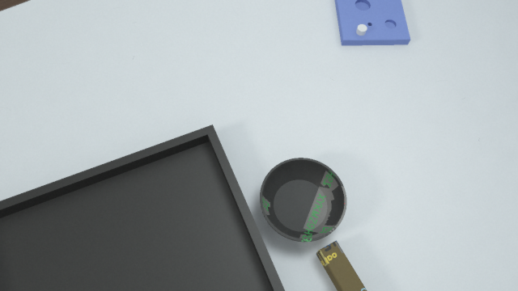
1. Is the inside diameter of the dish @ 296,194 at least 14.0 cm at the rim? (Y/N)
N.
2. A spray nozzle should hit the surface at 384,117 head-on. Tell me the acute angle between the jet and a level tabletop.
90°.
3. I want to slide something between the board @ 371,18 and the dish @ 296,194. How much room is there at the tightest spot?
15.0 cm.
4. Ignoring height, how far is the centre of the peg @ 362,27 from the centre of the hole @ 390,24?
3.5 cm.
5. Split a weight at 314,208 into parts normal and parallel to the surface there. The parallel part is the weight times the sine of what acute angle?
0°.
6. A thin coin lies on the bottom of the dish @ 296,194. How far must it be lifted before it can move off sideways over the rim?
2.1 cm.
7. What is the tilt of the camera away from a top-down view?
25°.
